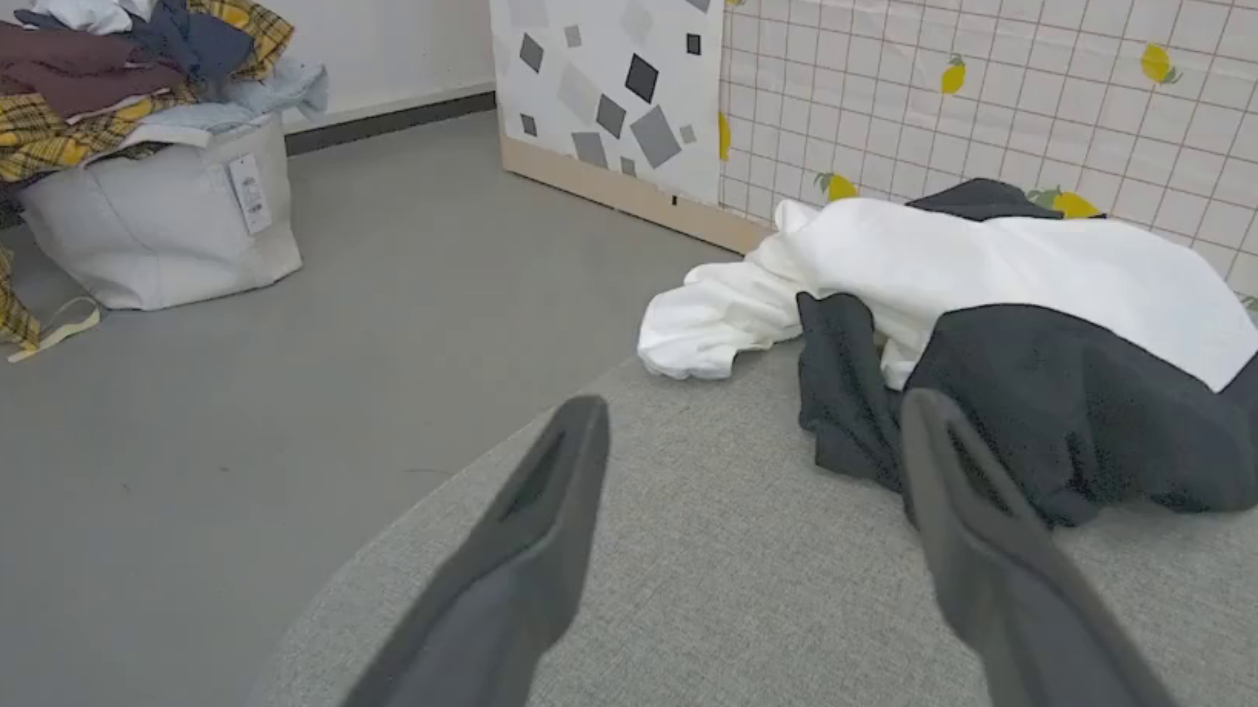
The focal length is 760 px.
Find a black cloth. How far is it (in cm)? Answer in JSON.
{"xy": [1108, 432], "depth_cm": 27.2}
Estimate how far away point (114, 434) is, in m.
0.919
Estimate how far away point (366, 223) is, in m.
1.447
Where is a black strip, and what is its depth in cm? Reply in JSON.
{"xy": [329, 136], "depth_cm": 174.0}
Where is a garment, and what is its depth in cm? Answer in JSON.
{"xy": [89, 71], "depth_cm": 93.6}
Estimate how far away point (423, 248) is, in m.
1.361
